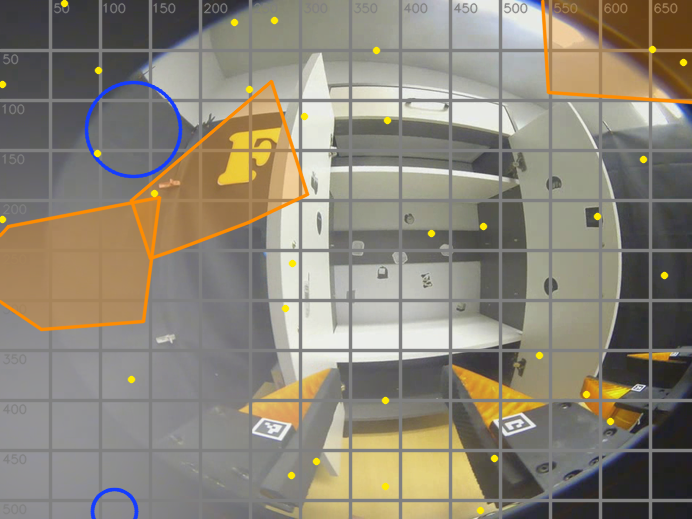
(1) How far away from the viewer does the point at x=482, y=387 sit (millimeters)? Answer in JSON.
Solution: {"result_mm": 79}
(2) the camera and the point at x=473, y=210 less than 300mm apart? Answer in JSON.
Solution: {"result": false}
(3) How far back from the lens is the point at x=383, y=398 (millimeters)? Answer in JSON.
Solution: {"result_mm": 465}
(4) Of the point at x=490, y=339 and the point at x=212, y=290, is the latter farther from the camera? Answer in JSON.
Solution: {"result": true}
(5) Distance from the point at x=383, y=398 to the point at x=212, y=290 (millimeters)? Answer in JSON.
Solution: {"result_mm": 659}
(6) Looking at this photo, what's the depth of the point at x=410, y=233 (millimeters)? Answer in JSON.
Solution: {"result_mm": 596}
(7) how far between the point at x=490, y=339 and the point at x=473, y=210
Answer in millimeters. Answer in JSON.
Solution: {"result_mm": 446}
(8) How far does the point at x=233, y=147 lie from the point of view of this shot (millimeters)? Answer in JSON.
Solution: {"result_mm": 709}
